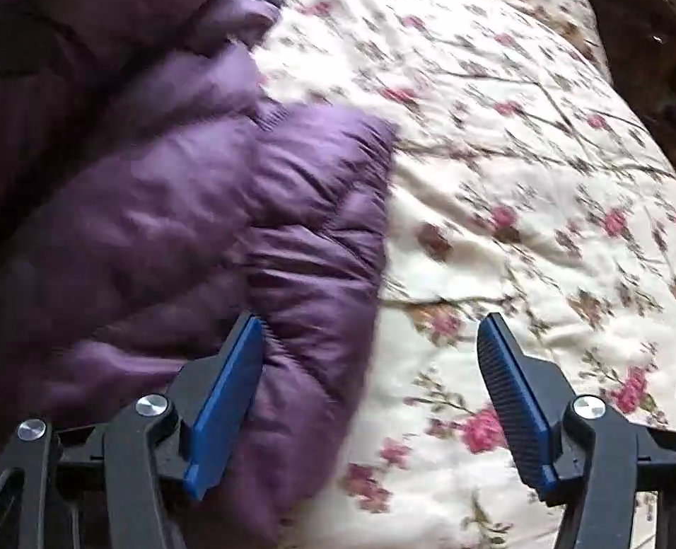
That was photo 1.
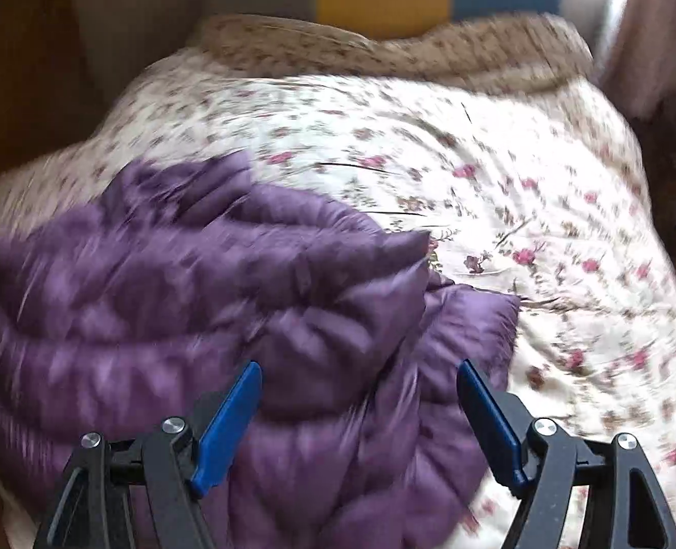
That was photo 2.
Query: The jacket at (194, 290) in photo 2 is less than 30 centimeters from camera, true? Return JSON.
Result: {"estimate": true}
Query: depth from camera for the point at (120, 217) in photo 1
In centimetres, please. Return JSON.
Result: {"estimate_cm": 11.0}
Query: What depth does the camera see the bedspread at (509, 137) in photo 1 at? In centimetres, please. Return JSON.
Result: {"estimate_cm": 26.7}
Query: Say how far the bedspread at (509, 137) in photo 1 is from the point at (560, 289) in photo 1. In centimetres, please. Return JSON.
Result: {"estimate_cm": 11.5}
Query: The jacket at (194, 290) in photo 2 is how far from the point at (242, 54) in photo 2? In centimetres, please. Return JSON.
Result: {"estimate_cm": 90.5}
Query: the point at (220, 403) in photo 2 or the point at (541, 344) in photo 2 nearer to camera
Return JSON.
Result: {"estimate": "point at (220, 403) in photo 2"}
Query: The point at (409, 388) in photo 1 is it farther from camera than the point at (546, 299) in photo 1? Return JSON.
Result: {"estimate": false}
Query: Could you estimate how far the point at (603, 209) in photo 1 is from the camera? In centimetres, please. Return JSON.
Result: {"estimate_cm": 25.3}
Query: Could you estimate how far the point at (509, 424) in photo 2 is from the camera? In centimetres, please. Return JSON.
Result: {"estimate_cm": 6.9}
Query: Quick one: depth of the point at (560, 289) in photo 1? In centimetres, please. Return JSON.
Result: {"estimate_cm": 21.2}
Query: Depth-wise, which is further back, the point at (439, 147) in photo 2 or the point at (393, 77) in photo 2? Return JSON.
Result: {"estimate": "point at (393, 77) in photo 2"}
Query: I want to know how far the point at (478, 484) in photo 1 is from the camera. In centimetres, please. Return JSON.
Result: {"estimate_cm": 14.9}
